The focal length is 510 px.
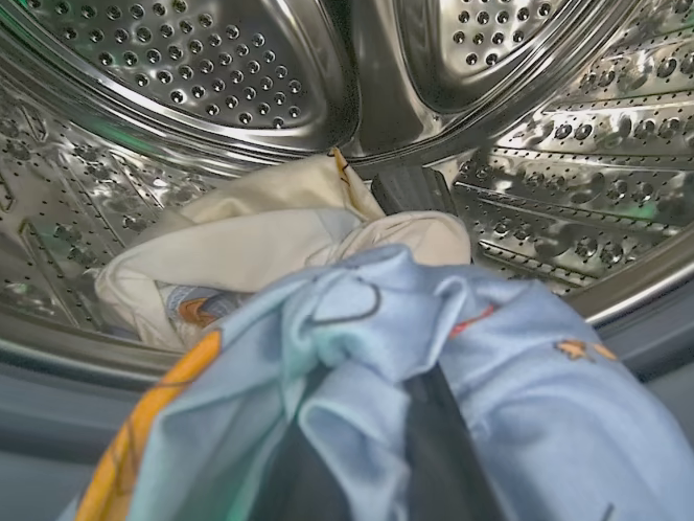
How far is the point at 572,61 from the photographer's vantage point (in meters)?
0.37

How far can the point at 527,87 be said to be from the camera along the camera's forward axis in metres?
0.40

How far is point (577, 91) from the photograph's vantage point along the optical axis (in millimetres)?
368

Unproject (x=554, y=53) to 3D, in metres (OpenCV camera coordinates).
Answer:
(0.160, -0.160, 0.382)

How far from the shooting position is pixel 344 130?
45.3 centimetres

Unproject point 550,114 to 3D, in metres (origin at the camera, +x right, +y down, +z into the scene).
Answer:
(0.157, -0.112, 0.384)

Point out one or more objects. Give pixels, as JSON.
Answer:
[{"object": "steel drum", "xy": [143, 39]}]

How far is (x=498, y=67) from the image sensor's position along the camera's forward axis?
40.8 centimetres

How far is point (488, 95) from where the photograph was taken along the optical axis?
42.1 cm

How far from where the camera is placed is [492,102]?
0.42m

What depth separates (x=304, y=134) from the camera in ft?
1.48
